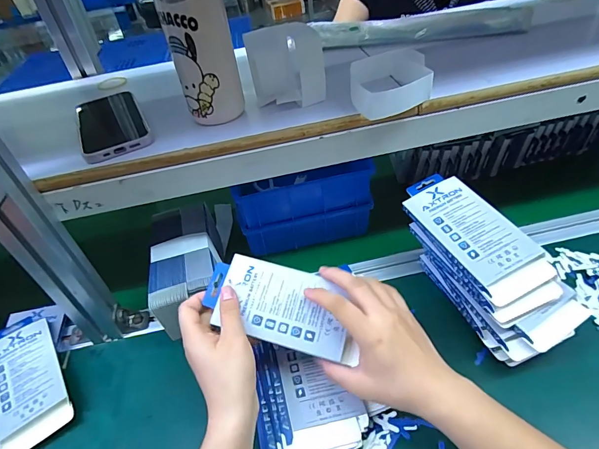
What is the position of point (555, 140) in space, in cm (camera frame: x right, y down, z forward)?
(42.3, -13.9, 63.9)

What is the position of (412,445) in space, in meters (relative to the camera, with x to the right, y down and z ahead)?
(0.112, 0.221, 0.381)

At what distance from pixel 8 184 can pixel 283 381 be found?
330 mm

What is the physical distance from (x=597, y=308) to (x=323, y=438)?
35.8 centimetres

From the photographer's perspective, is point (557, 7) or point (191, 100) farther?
point (557, 7)

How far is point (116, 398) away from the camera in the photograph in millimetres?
443

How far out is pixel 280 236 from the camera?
21.85 inches

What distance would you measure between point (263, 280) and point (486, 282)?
0.745 feet

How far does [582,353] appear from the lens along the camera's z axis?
0.425 m

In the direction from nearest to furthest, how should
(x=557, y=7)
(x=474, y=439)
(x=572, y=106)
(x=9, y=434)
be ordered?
(x=474, y=439) < (x=9, y=434) < (x=572, y=106) < (x=557, y=7)

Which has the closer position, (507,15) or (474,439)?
(474,439)

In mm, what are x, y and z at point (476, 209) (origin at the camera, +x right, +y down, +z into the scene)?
(203, -17, 443)

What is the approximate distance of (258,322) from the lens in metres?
0.377

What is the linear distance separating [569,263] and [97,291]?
0.613 metres

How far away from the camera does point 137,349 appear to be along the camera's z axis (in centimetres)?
48.5

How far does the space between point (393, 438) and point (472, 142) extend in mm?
450

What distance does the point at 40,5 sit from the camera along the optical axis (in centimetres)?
51.6

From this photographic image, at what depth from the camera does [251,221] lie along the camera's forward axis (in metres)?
0.531

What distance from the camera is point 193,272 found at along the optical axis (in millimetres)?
455

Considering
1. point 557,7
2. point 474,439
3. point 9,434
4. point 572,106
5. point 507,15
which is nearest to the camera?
point 474,439

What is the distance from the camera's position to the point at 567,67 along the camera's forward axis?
67.8cm

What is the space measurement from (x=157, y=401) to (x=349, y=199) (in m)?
0.357

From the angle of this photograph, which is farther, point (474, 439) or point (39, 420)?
point (39, 420)
